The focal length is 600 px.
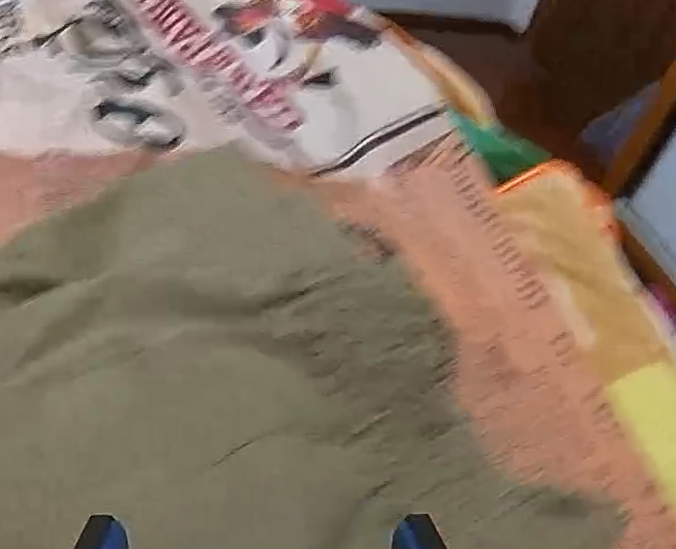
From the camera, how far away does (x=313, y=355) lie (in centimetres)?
21.8

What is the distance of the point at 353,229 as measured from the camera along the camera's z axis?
38.4 cm

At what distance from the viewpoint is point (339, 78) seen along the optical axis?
0.48 m

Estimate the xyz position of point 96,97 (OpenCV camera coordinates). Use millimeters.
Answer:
(-159, -127, 371)

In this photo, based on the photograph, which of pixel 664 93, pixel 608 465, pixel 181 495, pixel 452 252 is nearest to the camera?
pixel 181 495

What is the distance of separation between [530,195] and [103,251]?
330mm

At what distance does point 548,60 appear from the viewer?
2.18 meters

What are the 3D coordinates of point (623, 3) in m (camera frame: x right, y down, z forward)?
(1.037, -1.007, 1.809)

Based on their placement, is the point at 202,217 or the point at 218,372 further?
the point at 202,217

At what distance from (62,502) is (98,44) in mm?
454

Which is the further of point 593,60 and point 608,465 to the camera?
point 593,60

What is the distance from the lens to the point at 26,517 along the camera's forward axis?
15.4cm

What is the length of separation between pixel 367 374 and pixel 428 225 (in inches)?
8.78

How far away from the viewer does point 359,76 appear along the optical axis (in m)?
0.49

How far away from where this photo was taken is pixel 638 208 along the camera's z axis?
4.494 feet

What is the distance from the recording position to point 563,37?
2.09 metres

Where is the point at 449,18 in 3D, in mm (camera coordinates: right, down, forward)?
(452, -1004, 2145)

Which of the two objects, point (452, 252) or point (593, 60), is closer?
point (452, 252)

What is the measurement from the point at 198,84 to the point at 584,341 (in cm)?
33.1

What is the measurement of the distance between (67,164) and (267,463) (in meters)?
0.25

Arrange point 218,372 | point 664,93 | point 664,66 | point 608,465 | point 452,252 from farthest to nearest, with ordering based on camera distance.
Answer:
point 664,66 > point 664,93 > point 452,252 > point 608,465 > point 218,372

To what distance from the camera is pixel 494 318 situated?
14.27 inches

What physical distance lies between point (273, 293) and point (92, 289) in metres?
0.07
